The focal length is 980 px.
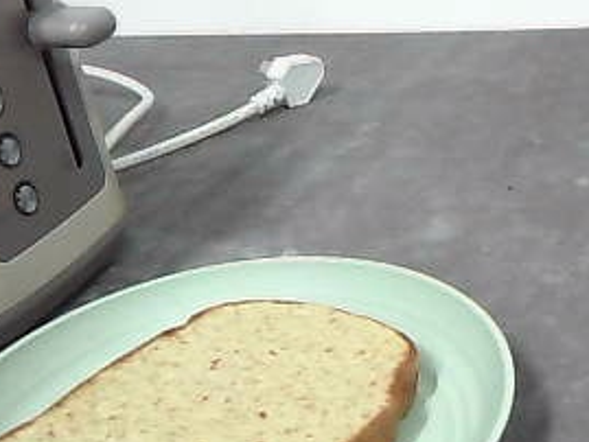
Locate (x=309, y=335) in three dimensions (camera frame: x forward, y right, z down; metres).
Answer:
(0.368, 0.005, 0.042)

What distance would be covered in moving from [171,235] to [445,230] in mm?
141

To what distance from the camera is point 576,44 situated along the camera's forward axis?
703mm

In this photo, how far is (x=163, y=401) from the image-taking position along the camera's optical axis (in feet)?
1.13

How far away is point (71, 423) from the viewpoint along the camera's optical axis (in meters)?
0.34

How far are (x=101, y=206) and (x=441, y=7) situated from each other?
38.5 centimetres

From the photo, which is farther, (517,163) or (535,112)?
(535,112)

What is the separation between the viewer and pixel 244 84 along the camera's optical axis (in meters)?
0.73

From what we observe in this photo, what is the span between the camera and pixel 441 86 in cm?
66.8

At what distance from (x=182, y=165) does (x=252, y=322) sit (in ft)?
0.79

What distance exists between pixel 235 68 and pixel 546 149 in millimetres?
295

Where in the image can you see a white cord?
(195, 132)

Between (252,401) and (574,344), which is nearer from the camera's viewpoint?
(252,401)

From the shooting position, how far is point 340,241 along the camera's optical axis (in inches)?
19.14

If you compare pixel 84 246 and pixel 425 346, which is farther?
pixel 84 246

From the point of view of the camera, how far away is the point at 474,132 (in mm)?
586

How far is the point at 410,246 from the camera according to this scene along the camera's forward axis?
469 mm

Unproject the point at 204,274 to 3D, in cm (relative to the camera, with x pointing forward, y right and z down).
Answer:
(42.0, -3.6, 2.2)
